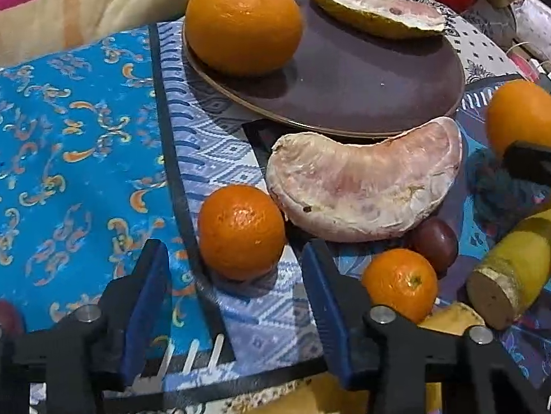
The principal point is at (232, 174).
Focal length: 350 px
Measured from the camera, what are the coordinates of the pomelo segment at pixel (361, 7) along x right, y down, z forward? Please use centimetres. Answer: (9.3, -11.3, 22.6)
